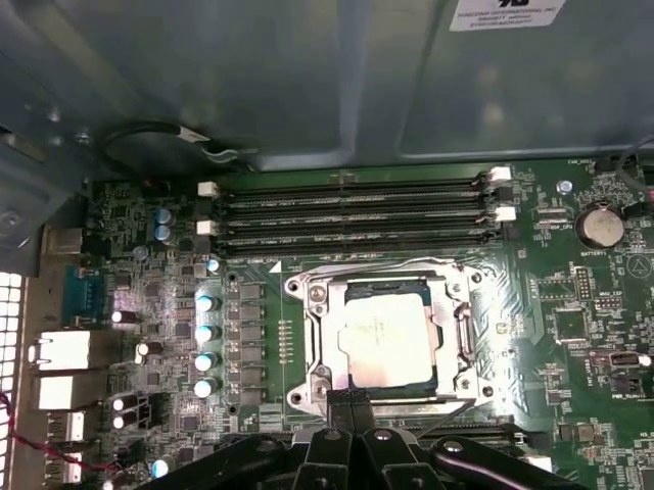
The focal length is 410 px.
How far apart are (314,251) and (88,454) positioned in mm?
145

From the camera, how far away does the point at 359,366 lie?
0.194 m

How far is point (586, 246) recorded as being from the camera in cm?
20.9

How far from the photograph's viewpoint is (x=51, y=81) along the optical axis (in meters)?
0.139

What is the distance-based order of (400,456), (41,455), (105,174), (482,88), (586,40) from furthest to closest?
(105,174)
(41,455)
(482,88)
(586,40)
(400,456)

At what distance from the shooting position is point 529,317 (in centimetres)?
20.4

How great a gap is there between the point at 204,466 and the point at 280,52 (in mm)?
121

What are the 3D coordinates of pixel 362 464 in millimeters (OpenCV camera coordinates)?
(10, 58, 108)

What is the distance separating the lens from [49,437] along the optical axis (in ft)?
0.610

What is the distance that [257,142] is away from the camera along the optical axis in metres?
0.196

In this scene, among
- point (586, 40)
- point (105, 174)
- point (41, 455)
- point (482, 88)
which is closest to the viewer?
point (586, 40)

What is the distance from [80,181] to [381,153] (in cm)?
14.2

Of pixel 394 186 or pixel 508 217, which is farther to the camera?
pixel 394 186

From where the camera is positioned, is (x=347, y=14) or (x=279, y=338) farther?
(x=279, y=338)

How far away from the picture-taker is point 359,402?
14.3 centimetres

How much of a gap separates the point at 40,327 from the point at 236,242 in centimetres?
9.7

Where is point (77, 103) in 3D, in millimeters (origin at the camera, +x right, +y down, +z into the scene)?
(-94, -55, 153)

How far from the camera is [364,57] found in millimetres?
133

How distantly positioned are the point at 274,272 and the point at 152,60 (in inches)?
4.45

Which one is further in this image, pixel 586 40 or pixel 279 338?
pixel 279 338

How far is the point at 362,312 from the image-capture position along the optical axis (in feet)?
0.652

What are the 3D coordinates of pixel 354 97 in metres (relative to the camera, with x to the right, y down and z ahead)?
(0.011, -0.059, 0.157)

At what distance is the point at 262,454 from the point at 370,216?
13.8 cm
